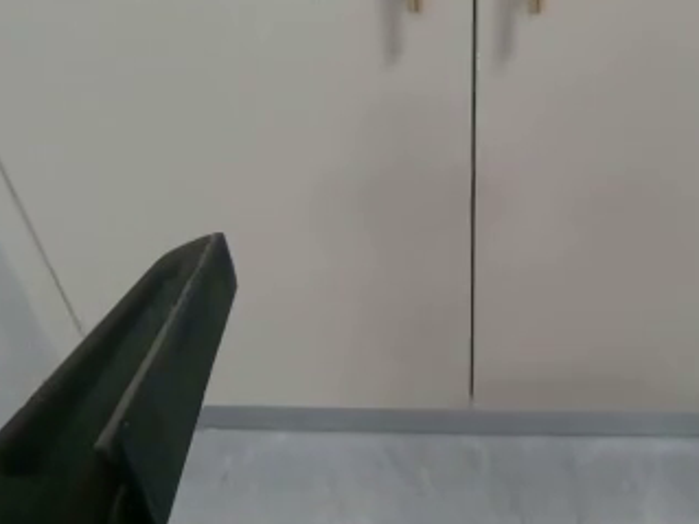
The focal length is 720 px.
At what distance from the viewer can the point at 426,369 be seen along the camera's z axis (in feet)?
2.389

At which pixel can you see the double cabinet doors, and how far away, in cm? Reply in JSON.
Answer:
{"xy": [472, 143], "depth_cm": 56.0}

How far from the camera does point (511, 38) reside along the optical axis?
501mm

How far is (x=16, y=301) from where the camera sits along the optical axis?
71.1cm

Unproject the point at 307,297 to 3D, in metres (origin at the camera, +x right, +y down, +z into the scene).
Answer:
(-0.039, 0.034, 0.684)

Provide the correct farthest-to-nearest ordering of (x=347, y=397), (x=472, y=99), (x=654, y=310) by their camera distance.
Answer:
1. (x=347, y=397)
2. (x=654, y=310)
3. (x=472, y=99)

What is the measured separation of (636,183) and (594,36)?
132mm

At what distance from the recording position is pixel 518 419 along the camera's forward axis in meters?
0.821

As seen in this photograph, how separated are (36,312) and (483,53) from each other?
19.88 inches

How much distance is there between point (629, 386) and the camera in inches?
27.84

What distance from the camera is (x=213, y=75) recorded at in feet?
1.822

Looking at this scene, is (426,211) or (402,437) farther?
(402,437)

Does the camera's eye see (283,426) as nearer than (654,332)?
No

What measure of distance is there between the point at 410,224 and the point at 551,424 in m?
0.357

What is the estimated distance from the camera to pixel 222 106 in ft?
1.871

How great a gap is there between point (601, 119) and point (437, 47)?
138mm

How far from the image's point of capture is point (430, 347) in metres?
0.707

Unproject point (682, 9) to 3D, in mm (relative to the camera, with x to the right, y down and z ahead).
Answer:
(229, -175, 468)
